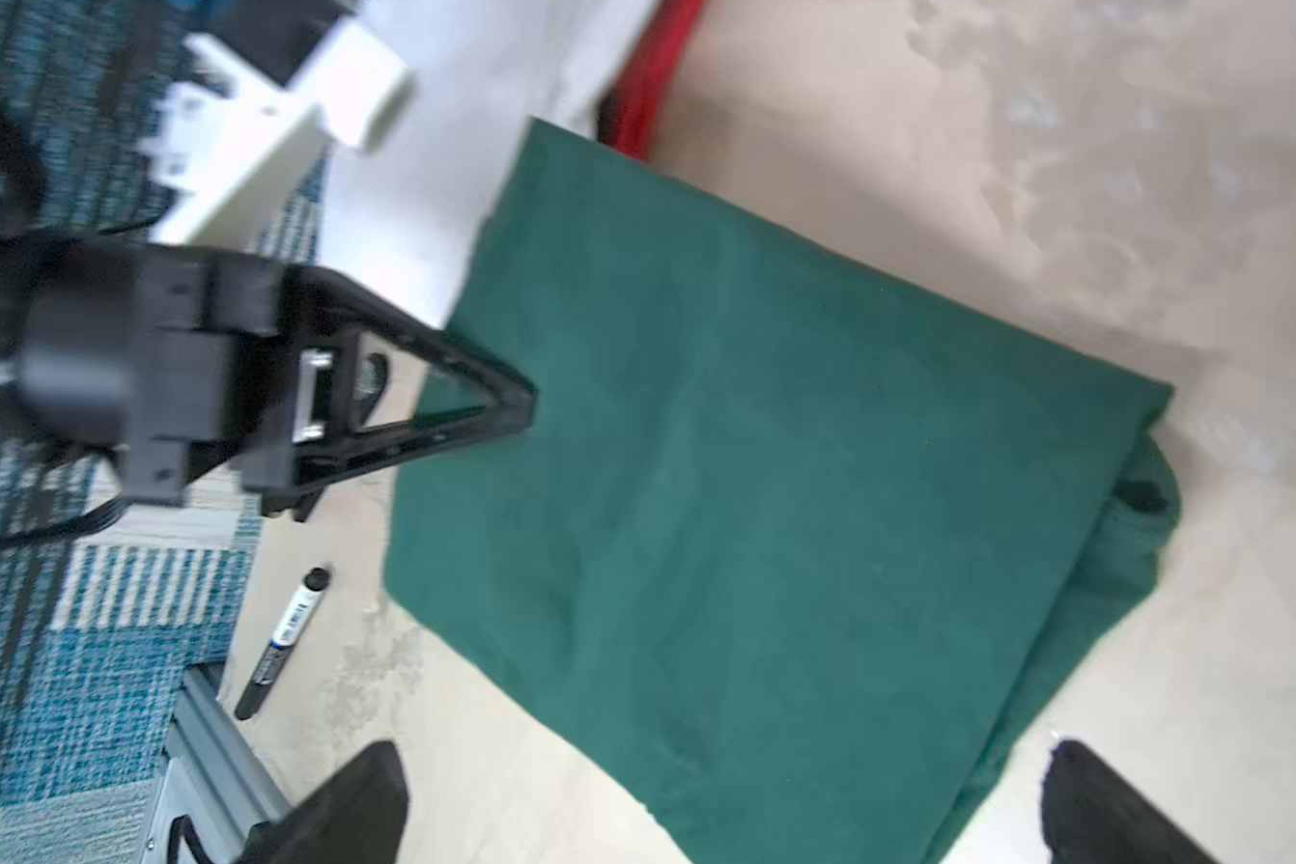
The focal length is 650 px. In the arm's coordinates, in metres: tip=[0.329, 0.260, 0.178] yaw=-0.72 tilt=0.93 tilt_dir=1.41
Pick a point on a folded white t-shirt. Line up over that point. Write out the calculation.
Folded white t-shirt: at (528, 20)
Going straight down, the gripper lands at: (974, 697)
Offset right in the image ≈ -0.166 m
Offset up in the image ≈ 0.294 m
Image right, in the arm's axes = (cos(yaw), sin(yaw)) = (cos(-0.72), sin(-0.72)) = (0.752, -0.659)
Image up, in the arm's axes = (-sin(yaw), cos(yaw)) = (0.659, 0.752)
Move = offset right · image right + offset up · image up = -0.166 · (0.752, -0.659) + 0.294 · (0.659, 0.752) = (0.069, 0.330) m
New position = tip + move = (0.329, 0.260) + (0.069, 0.330) = (0.398, 0.590) m
Distance to move = √(0.069² + 0.330²) = 0.337 m
Lined up already (within 0.02 m)? 0.337 ≥ 0.02, so no
